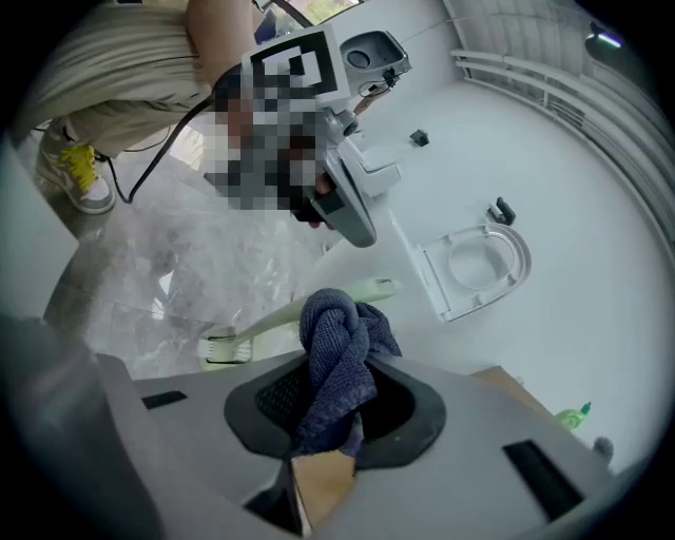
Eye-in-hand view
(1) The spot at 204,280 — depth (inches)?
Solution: 12.9 in
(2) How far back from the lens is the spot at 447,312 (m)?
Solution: 0.570 m
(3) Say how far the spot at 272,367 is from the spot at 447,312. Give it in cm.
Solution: 70.3 cm
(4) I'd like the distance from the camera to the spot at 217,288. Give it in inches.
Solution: 13.9 in
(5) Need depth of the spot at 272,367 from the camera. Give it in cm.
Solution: 7.2 cm
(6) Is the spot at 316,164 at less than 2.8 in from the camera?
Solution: No
